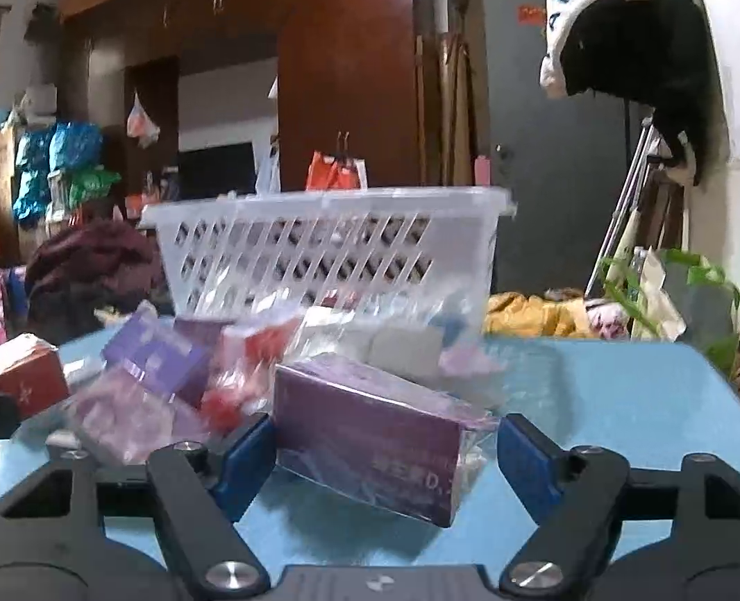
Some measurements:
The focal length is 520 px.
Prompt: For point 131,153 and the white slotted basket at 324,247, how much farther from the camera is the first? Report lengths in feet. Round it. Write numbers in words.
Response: nine feet

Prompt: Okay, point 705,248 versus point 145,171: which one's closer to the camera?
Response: point 705,248

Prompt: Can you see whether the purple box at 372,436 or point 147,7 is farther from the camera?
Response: point 147,7

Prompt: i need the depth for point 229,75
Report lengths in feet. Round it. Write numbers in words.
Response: eleven feet

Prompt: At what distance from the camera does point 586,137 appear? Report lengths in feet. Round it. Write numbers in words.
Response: eight feet

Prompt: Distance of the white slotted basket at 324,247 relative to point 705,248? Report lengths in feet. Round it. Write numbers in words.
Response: four feet

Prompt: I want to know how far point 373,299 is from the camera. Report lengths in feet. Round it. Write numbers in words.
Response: one foot

